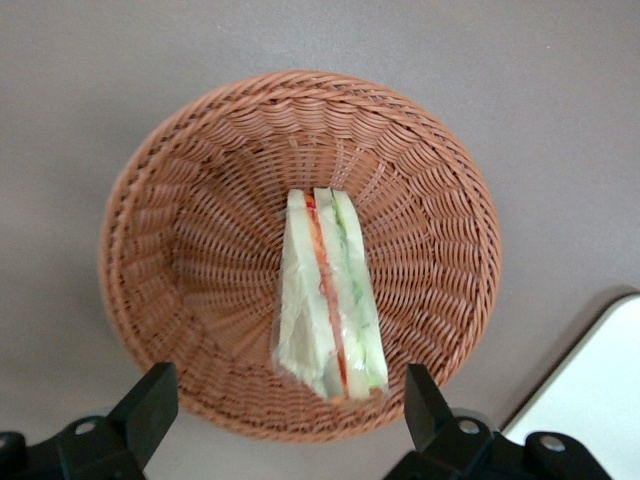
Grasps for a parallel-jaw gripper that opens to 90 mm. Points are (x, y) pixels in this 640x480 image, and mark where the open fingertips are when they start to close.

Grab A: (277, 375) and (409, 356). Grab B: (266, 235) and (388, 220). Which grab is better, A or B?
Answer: A

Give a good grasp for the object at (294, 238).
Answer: [[270, 362], [406, 351]]

